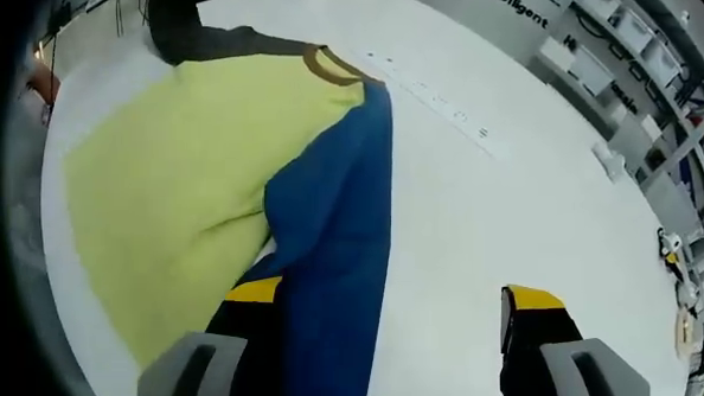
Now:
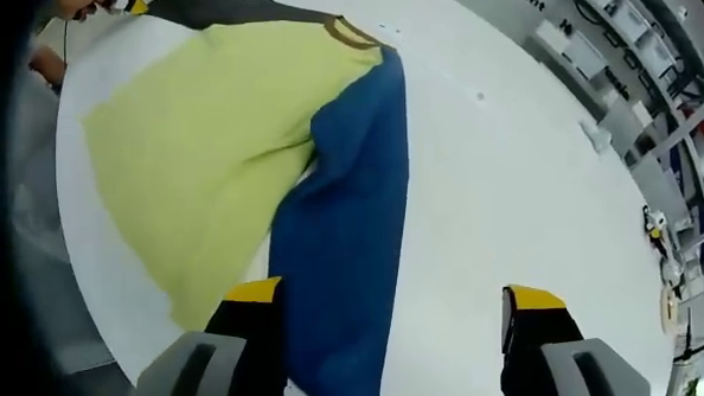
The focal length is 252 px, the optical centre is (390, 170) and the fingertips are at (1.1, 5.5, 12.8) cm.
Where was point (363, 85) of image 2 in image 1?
[338, 132]
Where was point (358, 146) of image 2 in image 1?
[331, 204]
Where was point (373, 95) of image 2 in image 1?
[352, 141]
